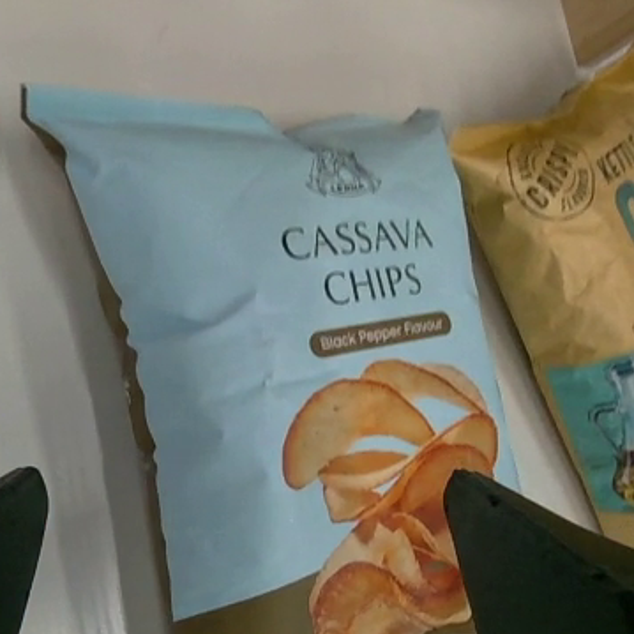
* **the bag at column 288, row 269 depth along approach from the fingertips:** 95mm
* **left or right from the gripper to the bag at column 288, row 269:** right
